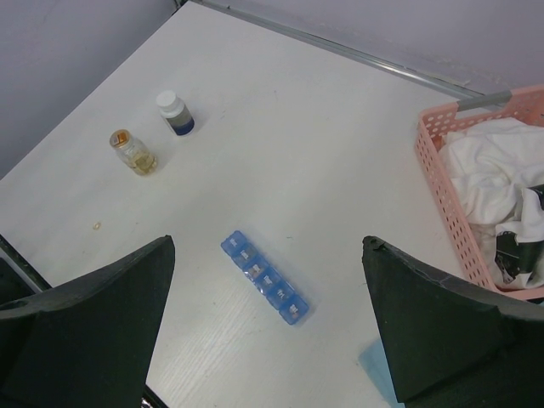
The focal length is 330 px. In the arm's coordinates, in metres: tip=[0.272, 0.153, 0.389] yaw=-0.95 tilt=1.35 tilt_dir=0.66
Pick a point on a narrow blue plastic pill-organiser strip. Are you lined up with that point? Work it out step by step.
Narrow blue plastic pill-organiser strip: pixel (270, 284)
Where the gripper would land, going straight down: (311, 329)
Error right in the image ≈ -0.056 m
Error up in the image ≈ 0.063 m
Image right, in the arm's axes = (cos(yaw), sin(yaw)) = (cos(-0.95), sin(-0.95)) = (0.582, -0.813)
Image up, in the arm's axes = (-sin(yaw), cos(yaw)) = (0.813, 0.582)
Move = error right × image right + error up × image up = -0.056 × (0.582, -0.813) + 0.063 × (0.813, 0.582) = (0.019, 0.082) m
New position = tip + move = (0.272, 0.153) + (0.019, 0.082) = (0.291, 0.235) m
Distance to move = √(0.019² + 0.082²) = 0.084 m
Lined up (within 0.02 m)? 0.084 ≥ 0.02, so no
